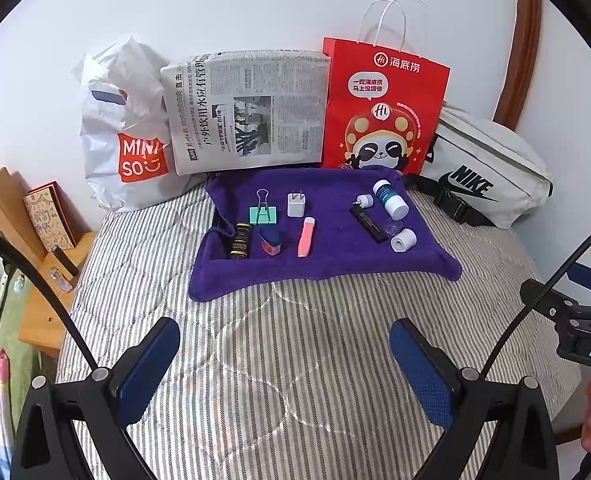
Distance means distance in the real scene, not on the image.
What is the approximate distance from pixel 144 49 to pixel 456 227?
69.4 centimetres

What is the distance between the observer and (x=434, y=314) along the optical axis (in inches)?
12.01

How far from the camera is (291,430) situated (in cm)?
20.6

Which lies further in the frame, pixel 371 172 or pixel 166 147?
pixel 371 172

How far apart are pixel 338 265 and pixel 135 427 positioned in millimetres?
322

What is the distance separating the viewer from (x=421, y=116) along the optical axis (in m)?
0.399

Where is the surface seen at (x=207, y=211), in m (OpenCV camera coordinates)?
(-0.152, -0.049, 0.419)

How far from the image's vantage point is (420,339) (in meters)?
0.088

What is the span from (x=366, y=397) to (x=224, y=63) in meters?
0.489

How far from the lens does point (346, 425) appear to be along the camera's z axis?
0.210 m

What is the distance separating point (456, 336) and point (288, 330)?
0.761 ft

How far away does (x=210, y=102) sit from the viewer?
1.142ft

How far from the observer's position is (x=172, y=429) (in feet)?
0.624

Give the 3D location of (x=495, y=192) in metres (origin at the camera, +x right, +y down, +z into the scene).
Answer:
(0.413, -0.101, 0.396)

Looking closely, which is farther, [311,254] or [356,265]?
[311,254]

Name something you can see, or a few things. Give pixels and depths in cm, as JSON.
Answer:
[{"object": "green binder clip", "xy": [263, 213], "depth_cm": 39.0}, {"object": "white charger plug", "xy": [296, 204], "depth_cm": 39.3}, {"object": "purple towel", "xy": [331, 258], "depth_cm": 31.5}, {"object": "white cap", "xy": [403, 240], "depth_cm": 35.3}, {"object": "pink tube", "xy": [306, 242], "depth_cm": 35.7}, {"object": "black bar", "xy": [368, 224], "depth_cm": 39.3}]

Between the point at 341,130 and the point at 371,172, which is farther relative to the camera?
the point at 371,172

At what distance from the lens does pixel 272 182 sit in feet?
1.462
